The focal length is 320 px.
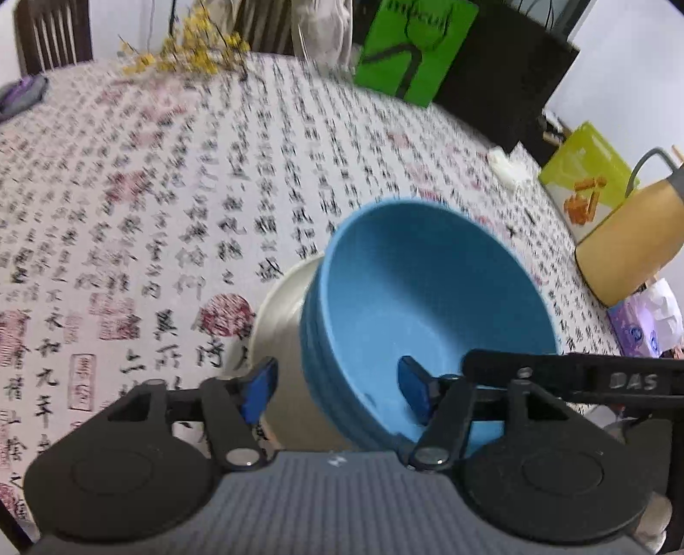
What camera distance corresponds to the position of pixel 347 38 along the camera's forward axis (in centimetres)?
105.4

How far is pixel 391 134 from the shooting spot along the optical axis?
1.675 ft

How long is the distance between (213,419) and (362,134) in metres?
0.49

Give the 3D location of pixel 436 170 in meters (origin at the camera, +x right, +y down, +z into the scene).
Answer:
(0.152, -0.173, 0.485)

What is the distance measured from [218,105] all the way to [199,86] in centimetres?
8.7

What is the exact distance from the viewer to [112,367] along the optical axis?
0.638 feet

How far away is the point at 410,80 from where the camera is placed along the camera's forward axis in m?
0.58

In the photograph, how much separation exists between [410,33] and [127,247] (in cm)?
61.7

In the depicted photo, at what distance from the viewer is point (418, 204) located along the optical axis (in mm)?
167

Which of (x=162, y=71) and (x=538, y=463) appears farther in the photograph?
(x=162, y=71)

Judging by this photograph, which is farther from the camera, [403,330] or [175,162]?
[175,162]

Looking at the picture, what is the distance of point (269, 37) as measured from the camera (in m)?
1.01

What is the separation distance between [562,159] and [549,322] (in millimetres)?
650

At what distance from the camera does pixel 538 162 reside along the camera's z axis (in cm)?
185.9

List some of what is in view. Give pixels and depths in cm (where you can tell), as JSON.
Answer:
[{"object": "calligraphy-print tablecloth", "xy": [170, 191], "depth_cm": 30.3}, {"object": "cream plate", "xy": [282, 333], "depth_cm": 22.5}, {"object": "yellow-green box", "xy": [588, 178], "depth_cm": 51.5}, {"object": "yellow jug", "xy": [631, 238]}, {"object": "green bag", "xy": [415, 44], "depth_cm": 51.4}]

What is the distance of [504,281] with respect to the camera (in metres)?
0.18

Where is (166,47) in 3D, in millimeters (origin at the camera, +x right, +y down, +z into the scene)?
(-375, -498, 482)

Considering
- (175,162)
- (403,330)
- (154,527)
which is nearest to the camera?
(154,527)
